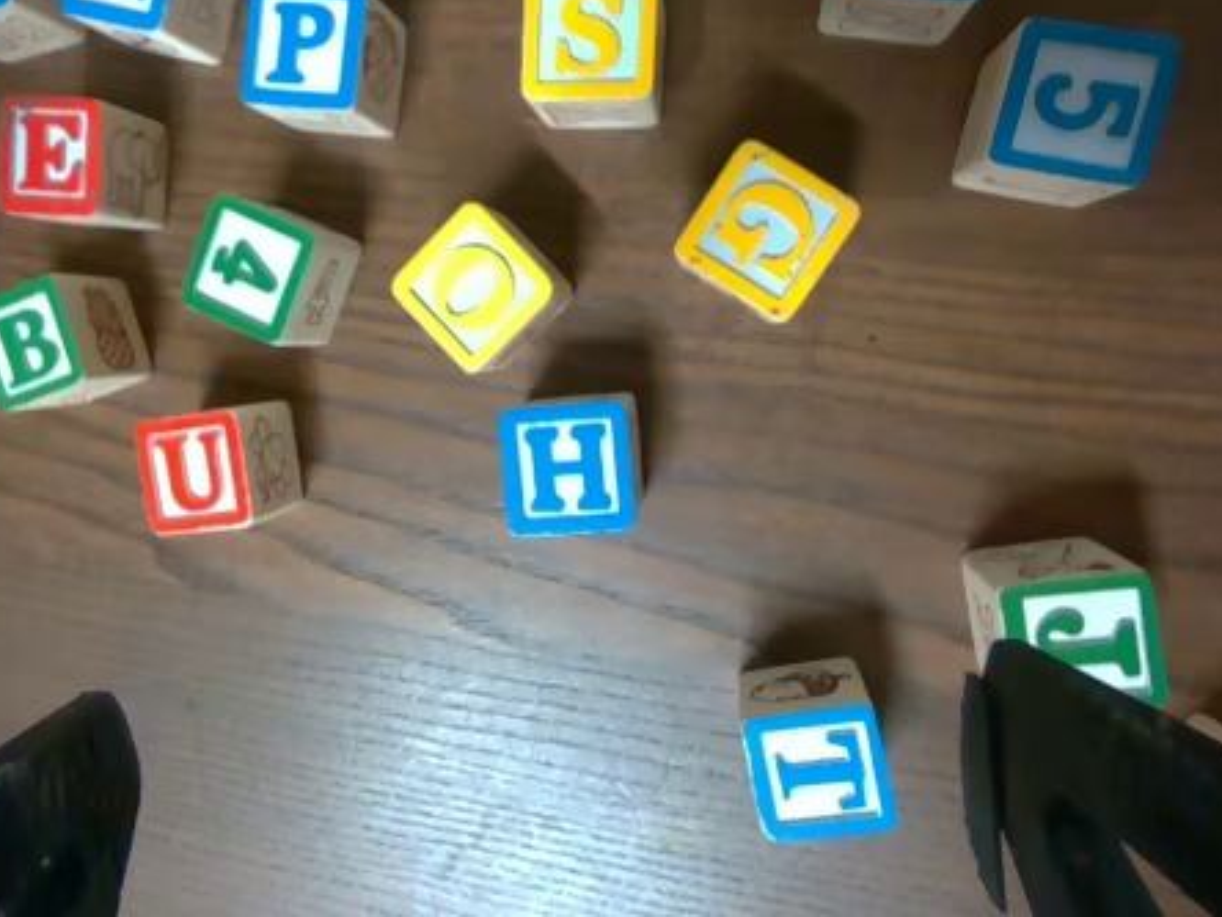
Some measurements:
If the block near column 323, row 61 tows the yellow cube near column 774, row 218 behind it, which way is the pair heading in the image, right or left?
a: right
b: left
b
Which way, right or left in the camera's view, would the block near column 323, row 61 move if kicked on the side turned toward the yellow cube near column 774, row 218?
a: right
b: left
b
